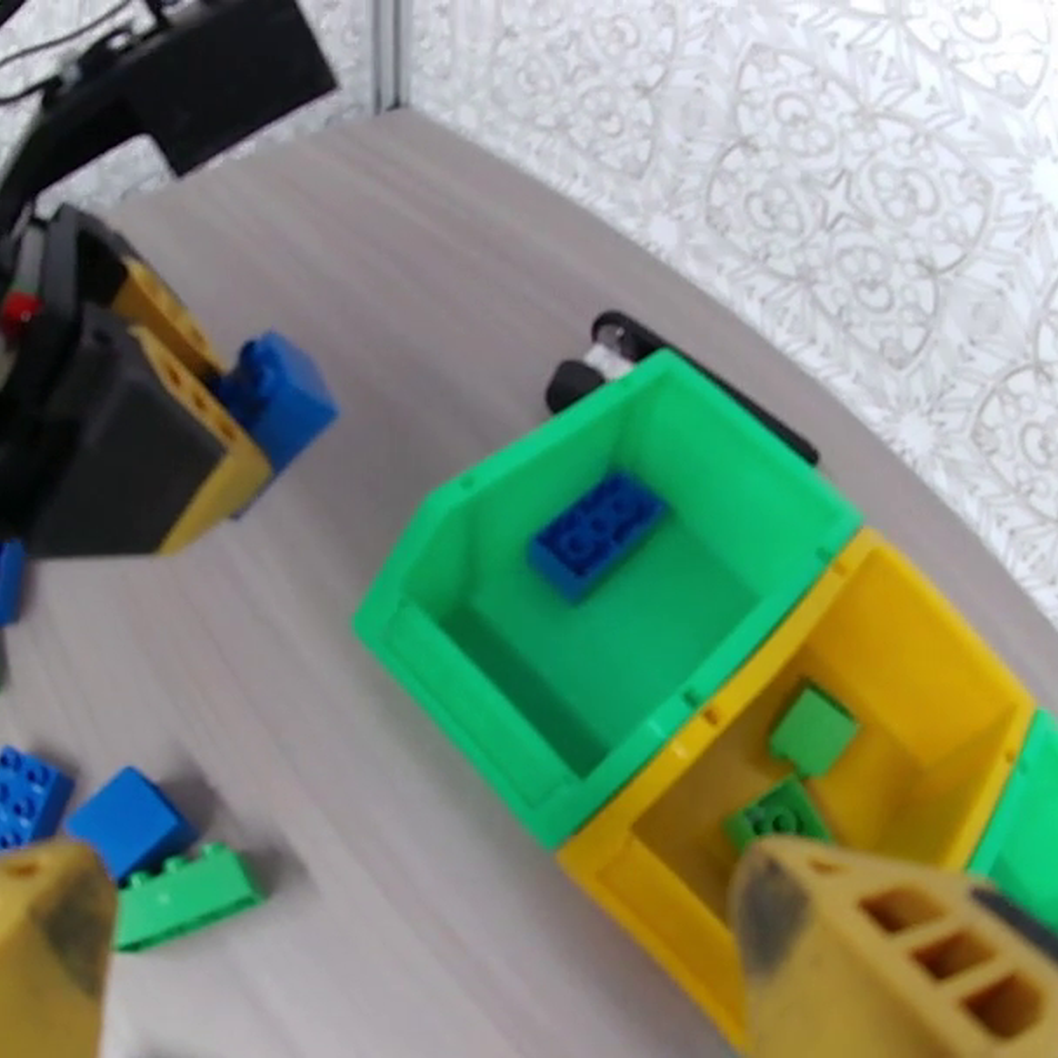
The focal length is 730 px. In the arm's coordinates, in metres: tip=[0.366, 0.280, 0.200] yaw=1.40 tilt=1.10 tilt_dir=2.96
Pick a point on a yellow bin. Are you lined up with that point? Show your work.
Yellow bin: pixel (926, 681)
Going straight down, the gripper lands at: (429, 952)
Error right in the picture ≈ 0.222 m
Error up in the picture ≈ 0.084 m
Picture right, in the arm's axes = (cos(yaw), sin(yaw)) = (cos(1.40), sin(1.40)) = (0.170, 0.985)
Picture up, in the arm's axes = (-sin(yaw), cos(yaw)) = (-0.985, 0.170)
Move = error right × picture right + error up × picture up = 0.222 × (0.170, 0.985) + 0.084 × (-0.985, 0.170) = (-0.045, 0.233) m
Goal = tip + move = (0.366, 0.280) + (-0.045, 0.233) = (0.321, 0.513) m
Distance to move = √((-0.045)² + 0.233²) = 0.237 m
Lined up (within 0.02 m)? 0.237 ≥ 0.02, so no
